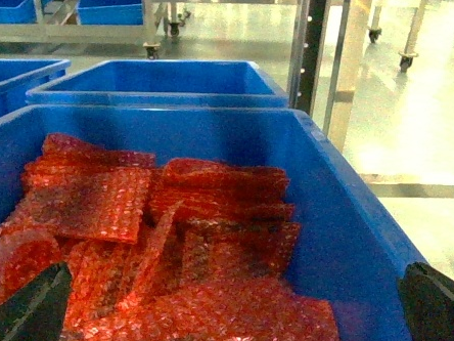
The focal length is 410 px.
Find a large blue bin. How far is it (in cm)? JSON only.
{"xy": [122, 83], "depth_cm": 96.5}
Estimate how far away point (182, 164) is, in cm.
43.6
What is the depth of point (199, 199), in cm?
42.4
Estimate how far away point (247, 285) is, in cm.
28.5
